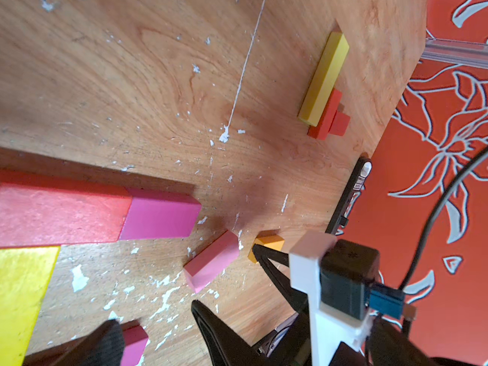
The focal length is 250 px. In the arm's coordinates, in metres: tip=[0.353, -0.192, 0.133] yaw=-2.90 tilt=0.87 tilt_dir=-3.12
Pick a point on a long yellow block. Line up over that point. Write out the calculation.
Long yellow block: pixel (8, 278)
Going straight down, the gripper lands at: (116, 212)
Gap right in the picture: about -0.054 m
Gap up in the picture: about -0.005 m
Picture right, in the arm's axes = (cos(yaw), sin(yaw)) = (cos(-2.90), sin(-2.90)) = (-0.971, -0.239)
Picture up, in the arm's axes = (-sin(yaw), cos(yaw)) = (0.239, -0.971)
Move = gap right * picture right + gap up * picture up = -0.054 * (-0.971, -0.239) + (-0.005) * (0.239, -0.971) = (0.051, 0.018) m
New position = tip + move = (0.353, -0.192) + (0.051, 0.018) = (0.404, -0.174) m
Distance to move = sqrt(0.051^2 + 0.018^2) = 0.054 m
Already lined up (within 0.02 m)? 0.054 >= 0.02, so no
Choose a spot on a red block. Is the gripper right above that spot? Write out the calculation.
Red block: pixel (38, 210)
Going straight down, the gripper lands at: (116, 212)
Gap right in the picture: about -0.031 m
Gap up in the picture: about 0.020 m
Picture right, in the arm's axes = (cos(yaw), sin(yaw)) = (cos(-2.90), sin(-2.90)) = (-0.971, -0.239)
Picture up, in the arm's axes = (-sin(yaw), cos(yaw)) = (0.239, -0.971)
Move = gap right * picture right + gap up * picture up = -0.031 * (-0.971, -0.239) + 0.020 * (0.239, -0.971) = (0.035, -0.012) m
New position = tip + move = (0.353, -0.192) + (0.035, -0.012) = (0.388, -0.204) m
Distance to move = sqrt(0.035^2 + (-0.012)^2) = 0.037 m
Lined up (within 0.02 m)? 0.037 >= 0.02, so no
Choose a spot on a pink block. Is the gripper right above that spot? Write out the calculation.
Pink block: pixel (221, 253)
Going straight down, the gripper lands at: (116, 212)
Gap right in the picture: about 0.079 m
Gap up in the picture: about -0.106 m
Picture right, in the arm's axes = (cos(yaw), sin(yaw)) = (cos(-2.90), sin(-2.90)) = (-0.971, -0.239)
Picture up, in the arm's axes = (-sin(yaw), cos(yaw)) = (0.239, -0.971)
Move = gap right * picture right + gap up * picture up = 0.079 * (-0.971, -0.239) + (-0.106) * (0.239, -0.971) = (-0.102, 0.084) m
New position = tip + move = (0.353, -0.192) + (-0.102, 0.084) = (0.251, -0.108) m
Distance to move = sqrt((-0.102)^2 + 0.084^2) = 0.132 m
Lined up (within 0.02 m)? 0.132 >= 0.02, so no
